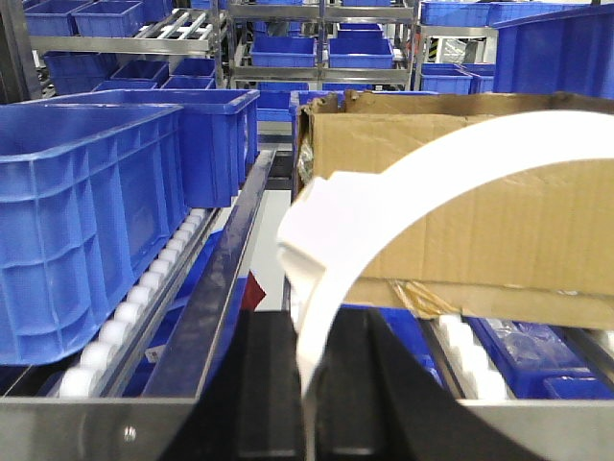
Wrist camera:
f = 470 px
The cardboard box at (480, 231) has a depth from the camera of 42.8 centimeters.
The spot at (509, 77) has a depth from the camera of 102.9 centimeters.
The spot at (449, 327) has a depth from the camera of 44.3 centimeters.
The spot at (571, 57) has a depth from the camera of 81.8 centimeters.
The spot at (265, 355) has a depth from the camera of 9.2 centimeters.
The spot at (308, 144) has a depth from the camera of 43.3 centimeters.
